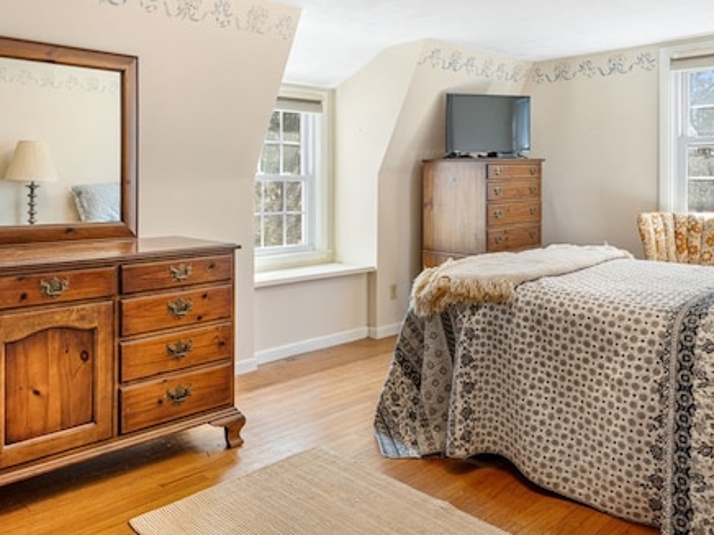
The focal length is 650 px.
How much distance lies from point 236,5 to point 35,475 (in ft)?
7.40

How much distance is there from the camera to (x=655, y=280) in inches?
108

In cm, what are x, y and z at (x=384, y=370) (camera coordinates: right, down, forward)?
(16, 62, 400)

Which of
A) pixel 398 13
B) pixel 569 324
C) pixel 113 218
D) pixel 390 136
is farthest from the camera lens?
pixel 390 136

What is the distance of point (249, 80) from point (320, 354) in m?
1.88

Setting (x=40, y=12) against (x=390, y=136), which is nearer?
(x=40, y=12)

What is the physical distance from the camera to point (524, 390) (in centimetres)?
252

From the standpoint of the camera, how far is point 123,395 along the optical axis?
2427 mm

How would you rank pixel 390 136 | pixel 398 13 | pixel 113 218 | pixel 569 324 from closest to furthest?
1. pixel 569 324
2. pixel 113 218
3. pixel 398 13
4. pixel 390 136

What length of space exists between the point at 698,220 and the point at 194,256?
129 inches

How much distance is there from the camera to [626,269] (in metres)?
3.03

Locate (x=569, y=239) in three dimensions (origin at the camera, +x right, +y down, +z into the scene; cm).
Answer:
(162, -22, 515)

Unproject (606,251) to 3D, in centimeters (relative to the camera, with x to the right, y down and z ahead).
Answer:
(125, -9, 338)

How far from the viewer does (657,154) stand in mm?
4613

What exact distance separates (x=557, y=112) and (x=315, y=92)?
6.20 ft

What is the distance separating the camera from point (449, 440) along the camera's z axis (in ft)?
8.66

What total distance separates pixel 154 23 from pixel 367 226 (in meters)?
2.28

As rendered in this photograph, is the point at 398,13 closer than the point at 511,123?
Yes

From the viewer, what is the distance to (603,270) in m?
2.96

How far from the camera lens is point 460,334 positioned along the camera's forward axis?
2666 mm

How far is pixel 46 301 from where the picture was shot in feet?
7.16

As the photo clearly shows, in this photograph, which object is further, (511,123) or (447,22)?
(511,123)

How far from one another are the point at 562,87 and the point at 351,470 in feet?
11.9
